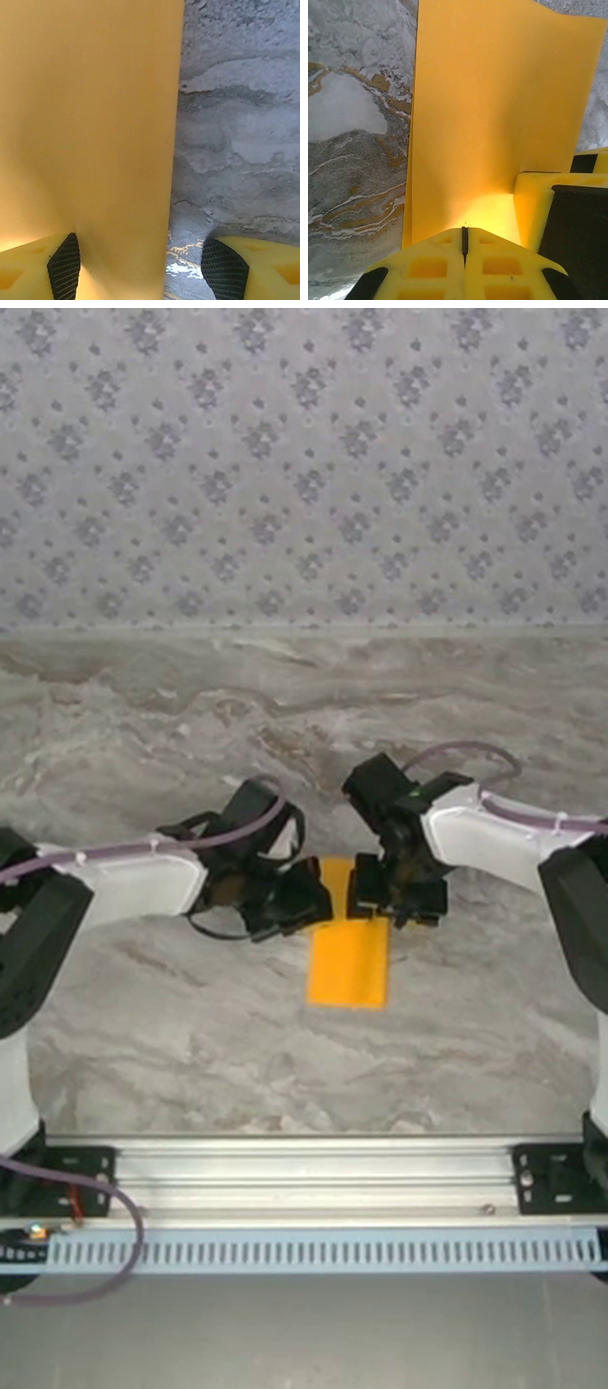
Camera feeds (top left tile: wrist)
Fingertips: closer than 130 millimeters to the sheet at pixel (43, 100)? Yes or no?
yes
